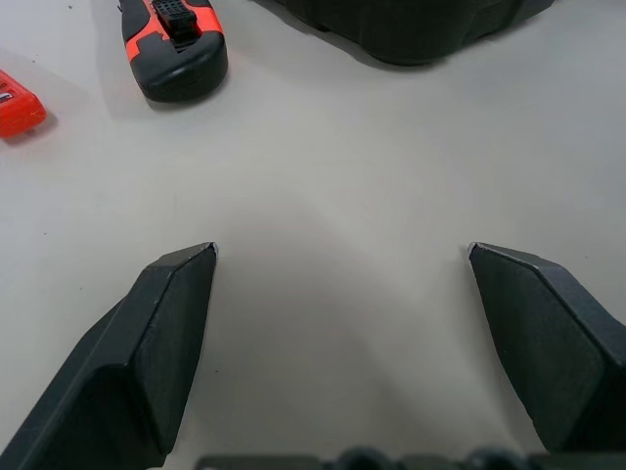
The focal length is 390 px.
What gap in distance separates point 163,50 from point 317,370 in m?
0.122

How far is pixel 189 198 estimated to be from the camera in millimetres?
119

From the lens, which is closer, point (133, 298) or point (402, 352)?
point (133, 298)

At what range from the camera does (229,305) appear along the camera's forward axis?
0.099 meters

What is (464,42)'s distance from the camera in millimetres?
166

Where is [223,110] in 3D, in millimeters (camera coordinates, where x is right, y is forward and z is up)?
(-33, 146, 48)

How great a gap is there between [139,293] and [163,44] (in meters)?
0.110

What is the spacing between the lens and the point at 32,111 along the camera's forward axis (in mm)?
127

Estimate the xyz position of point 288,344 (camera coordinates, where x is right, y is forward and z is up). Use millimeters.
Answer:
(-6, 94, -26)

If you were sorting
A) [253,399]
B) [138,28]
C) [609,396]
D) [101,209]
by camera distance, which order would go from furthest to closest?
[138,28] > [101,209] > [253,399] > [609,396]

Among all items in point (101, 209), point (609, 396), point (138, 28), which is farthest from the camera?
point (138, 28)

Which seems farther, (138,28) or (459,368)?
(138,28)

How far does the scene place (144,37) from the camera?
0.143 metres

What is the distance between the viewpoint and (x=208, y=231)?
11.2cm

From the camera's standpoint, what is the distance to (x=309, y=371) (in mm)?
91

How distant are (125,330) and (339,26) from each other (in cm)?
15.0

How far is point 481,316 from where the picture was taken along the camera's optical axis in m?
0.098

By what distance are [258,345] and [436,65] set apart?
13.7 cm

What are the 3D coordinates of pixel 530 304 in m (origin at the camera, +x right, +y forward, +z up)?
(0.043, 0.075, -0.013)

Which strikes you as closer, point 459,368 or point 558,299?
point 558,299

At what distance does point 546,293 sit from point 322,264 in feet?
0.176

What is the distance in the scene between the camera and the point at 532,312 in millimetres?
74

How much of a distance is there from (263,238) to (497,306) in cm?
6.2
